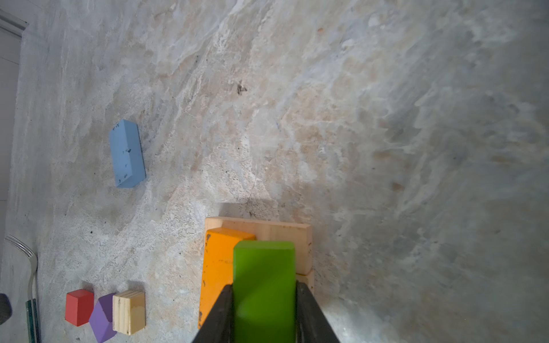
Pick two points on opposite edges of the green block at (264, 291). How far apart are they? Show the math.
Real span ≈ 2.8 cm
Edge pixels: (233, 291), (295, 291)
Span in pixels = 295 − 233 = 62 px
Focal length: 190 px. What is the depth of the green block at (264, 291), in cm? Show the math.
Depth = focal length × real span ÷ span in pixels = 190 × 2.8 ÷ 62 = 8.6 cm
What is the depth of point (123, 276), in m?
0.206
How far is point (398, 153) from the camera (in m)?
0.102
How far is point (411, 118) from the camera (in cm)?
10.0
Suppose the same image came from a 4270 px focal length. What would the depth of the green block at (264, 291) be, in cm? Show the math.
Depth = focal length × real span ÷ span in pixels = 4270 × 2.8 ÷ 62 = 192.8 cm
